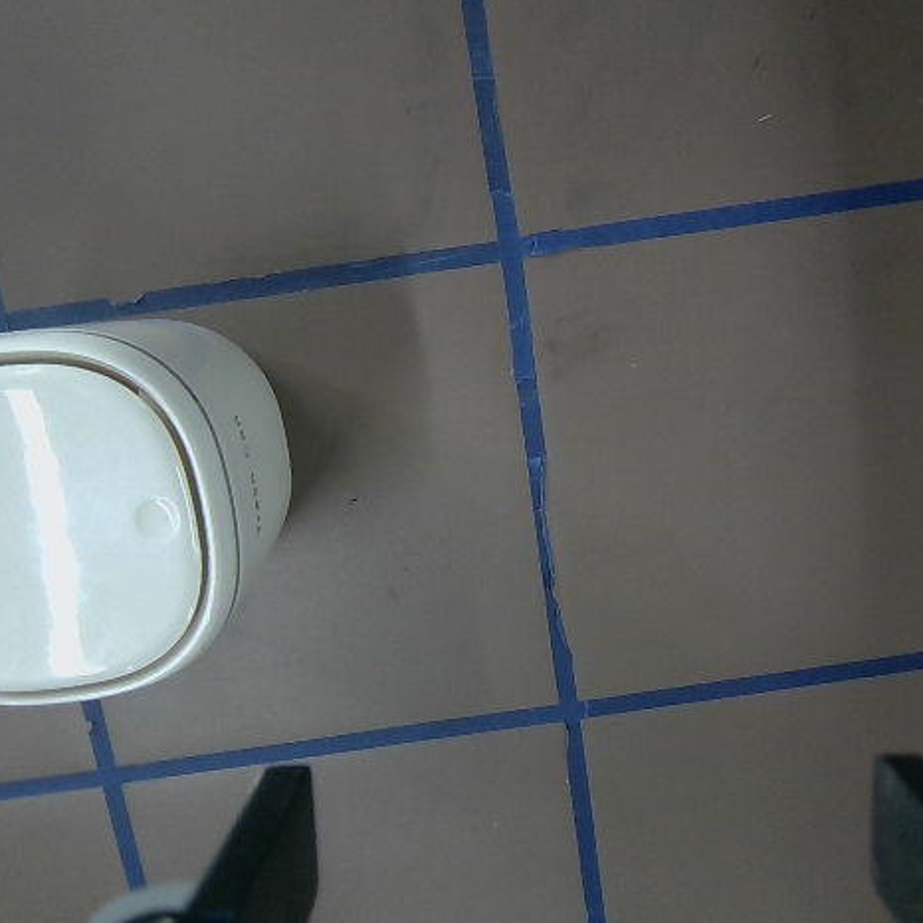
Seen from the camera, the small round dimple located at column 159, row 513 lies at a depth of 12 in.
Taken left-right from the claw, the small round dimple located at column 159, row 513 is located 5 in left.
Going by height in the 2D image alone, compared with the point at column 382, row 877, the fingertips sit higher.
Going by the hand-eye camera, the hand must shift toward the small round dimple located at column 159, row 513 up.
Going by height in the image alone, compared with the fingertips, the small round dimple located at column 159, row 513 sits higher.
